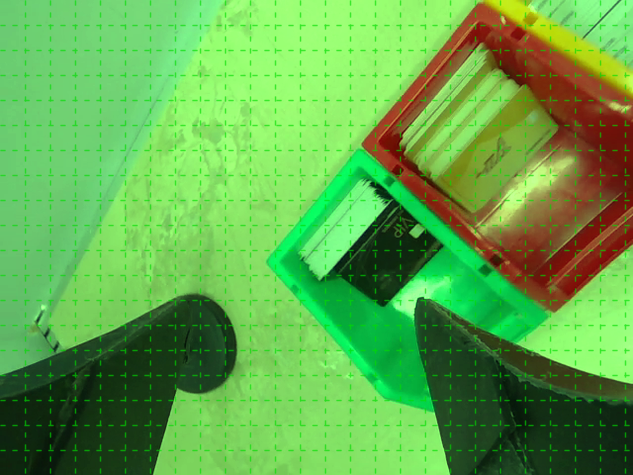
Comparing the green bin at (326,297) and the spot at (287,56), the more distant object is the spot at (287,56).
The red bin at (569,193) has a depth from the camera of 29.3 cm.
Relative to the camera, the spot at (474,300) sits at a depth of 32.4 cm.
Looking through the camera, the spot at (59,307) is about 55.4 cm away.
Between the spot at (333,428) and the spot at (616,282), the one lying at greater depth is the spot at (333,428).
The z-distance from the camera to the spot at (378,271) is 34.2 cm.
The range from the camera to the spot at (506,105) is 27.7 cm.
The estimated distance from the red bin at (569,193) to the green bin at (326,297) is 20.4 cm.
